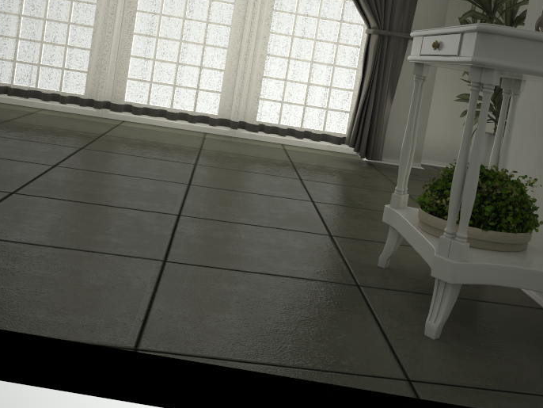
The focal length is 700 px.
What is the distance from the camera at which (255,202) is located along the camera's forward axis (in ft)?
10.2

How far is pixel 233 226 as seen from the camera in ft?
8.66

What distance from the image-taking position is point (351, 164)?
15.8 ft

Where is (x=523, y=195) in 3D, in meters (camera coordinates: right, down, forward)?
(0.74, -0.02, 2.03)

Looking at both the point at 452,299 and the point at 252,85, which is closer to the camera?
the point at 452,299

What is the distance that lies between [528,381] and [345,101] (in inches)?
138

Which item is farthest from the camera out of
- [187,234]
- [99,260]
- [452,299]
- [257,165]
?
[257,165]

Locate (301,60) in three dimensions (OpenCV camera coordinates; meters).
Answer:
(0.22, -1.03, 4.96)

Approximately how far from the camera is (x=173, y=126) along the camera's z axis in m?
5.28

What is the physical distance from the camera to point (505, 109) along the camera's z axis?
232 centimetres

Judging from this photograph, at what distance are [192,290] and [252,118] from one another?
3.16m

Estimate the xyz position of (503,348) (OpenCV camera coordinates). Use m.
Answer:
(0.59, 0.37, 1.83)

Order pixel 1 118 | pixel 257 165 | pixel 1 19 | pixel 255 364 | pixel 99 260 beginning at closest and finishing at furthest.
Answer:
pixel 255 364, pixel 99 260, pixel 257 165, pixel 1 118, pixel 1 19

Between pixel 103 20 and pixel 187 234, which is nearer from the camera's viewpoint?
pixel 187 234

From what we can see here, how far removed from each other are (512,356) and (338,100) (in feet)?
11.2

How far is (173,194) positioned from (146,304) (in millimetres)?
1300

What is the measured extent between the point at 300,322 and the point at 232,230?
0.84 m

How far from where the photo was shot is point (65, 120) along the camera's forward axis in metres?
4.80

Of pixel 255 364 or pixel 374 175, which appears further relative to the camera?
pixel 374 175

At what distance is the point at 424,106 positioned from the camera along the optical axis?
511 cm

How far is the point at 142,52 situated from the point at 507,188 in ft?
11.2

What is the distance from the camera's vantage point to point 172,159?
389cm

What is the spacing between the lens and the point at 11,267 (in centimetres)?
187
